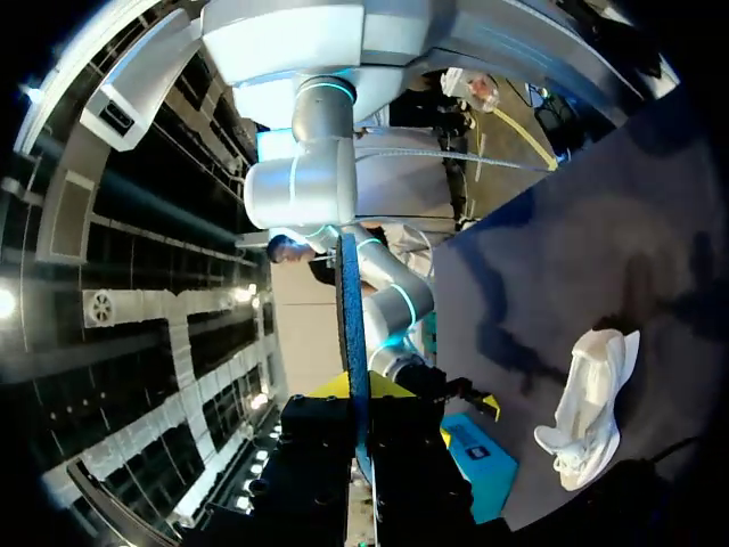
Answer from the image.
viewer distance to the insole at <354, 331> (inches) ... 3
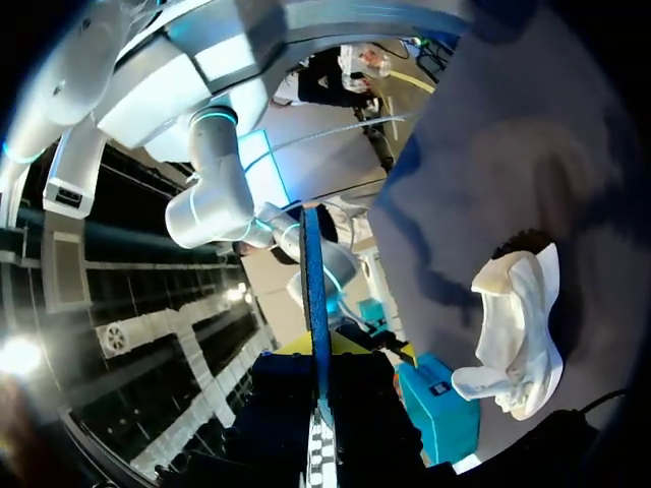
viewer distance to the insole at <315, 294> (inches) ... 4
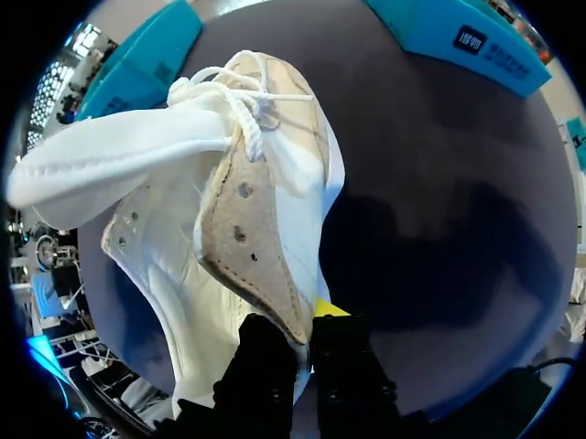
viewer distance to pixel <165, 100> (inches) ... 9
